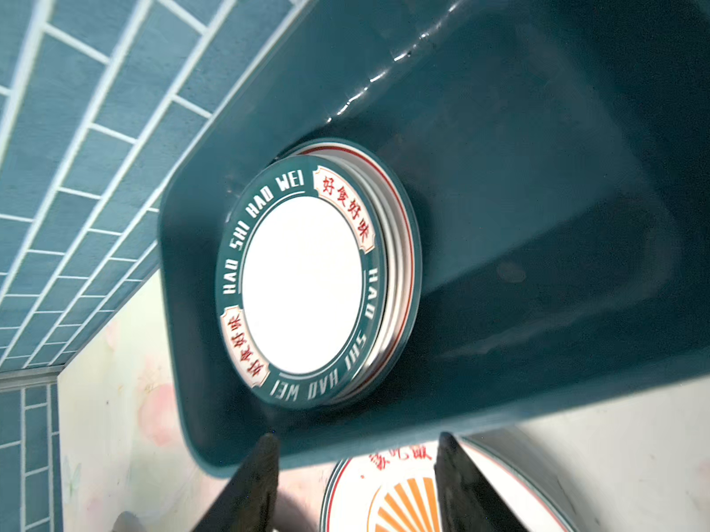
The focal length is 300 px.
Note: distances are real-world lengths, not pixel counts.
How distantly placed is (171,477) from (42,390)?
1.861 ft

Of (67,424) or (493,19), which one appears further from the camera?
(67,424)

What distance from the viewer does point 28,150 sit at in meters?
0.265

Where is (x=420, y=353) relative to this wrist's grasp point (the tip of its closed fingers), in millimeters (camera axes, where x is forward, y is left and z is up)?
(114, -48, -3)

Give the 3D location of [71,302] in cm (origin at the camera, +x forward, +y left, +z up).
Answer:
(49.0, 47.2, -5.7)

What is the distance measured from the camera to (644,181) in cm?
15.2

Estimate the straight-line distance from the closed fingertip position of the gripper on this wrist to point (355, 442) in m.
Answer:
0.068

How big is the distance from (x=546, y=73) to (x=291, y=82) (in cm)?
17.2

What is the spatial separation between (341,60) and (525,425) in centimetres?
26.1

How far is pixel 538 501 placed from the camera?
16.6 cm

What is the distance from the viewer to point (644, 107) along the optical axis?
14.4cm

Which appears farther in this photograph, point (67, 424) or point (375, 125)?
point (67, 424)

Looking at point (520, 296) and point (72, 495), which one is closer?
point (520, 296)

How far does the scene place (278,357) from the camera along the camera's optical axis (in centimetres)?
24.2

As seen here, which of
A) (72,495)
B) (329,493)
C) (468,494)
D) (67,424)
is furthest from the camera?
(67,424)

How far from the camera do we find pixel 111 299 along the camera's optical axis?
1.731 ft

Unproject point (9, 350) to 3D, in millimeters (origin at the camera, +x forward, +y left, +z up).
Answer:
(551, 653, -149)

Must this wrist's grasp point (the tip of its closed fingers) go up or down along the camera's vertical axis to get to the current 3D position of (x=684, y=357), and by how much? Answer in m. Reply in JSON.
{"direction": "up", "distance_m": 0.028}

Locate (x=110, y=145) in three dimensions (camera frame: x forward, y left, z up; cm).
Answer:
(28.9, 23.5, 10.8)

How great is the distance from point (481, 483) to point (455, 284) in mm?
140

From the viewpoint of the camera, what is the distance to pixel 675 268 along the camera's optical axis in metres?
0.142

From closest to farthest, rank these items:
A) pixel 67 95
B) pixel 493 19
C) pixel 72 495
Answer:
1. pixel 493 19
2. pixel 67 95
3. pixel 72 495

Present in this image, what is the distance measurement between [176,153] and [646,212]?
0.387m

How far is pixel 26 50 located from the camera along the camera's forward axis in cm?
21.1

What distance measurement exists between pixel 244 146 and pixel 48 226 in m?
0.269

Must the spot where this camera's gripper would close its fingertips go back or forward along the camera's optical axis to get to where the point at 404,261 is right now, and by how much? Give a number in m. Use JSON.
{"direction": "forward", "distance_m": 0.098}

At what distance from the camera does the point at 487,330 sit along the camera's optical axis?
0.186 metres
